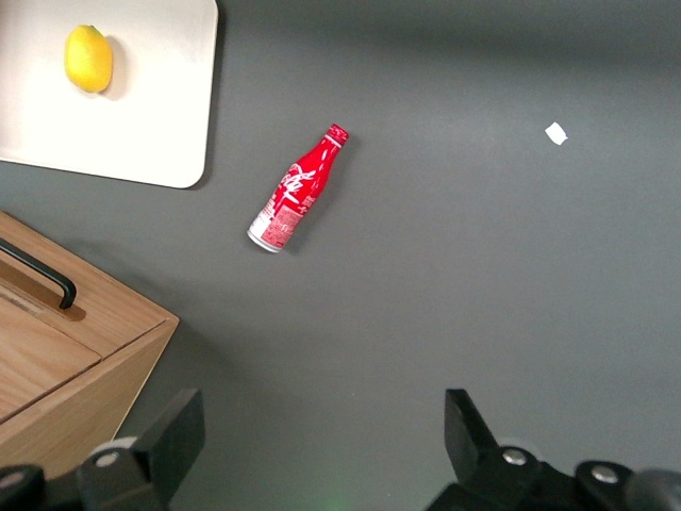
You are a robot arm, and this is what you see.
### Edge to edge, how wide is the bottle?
Close to 5.1 cm.

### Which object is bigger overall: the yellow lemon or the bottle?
The bottle is physically larger.

